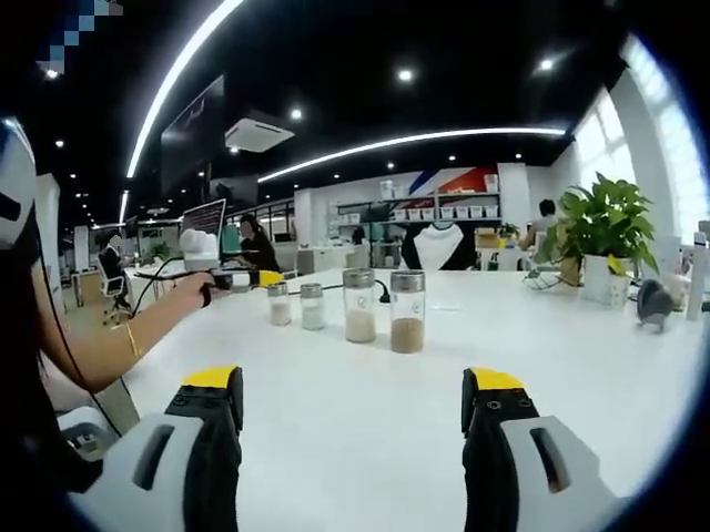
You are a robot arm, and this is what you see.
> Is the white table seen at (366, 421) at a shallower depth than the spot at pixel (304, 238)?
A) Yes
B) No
A)
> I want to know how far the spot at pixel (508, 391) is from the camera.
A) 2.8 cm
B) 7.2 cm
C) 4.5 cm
B)
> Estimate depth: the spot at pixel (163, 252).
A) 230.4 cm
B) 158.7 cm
A)
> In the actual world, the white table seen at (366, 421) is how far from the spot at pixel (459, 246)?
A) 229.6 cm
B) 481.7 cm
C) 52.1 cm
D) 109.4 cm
D)
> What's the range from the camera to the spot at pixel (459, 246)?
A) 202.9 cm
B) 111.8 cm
B)
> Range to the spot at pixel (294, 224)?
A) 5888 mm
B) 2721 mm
A)
